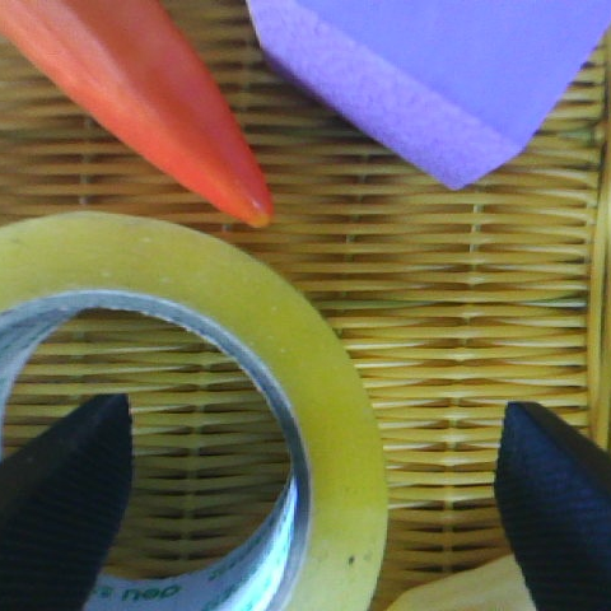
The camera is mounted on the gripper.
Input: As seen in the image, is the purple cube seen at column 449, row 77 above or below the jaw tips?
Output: Above.
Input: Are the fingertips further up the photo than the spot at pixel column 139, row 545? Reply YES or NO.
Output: YES.
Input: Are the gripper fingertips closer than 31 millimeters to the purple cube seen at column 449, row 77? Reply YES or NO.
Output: NO.
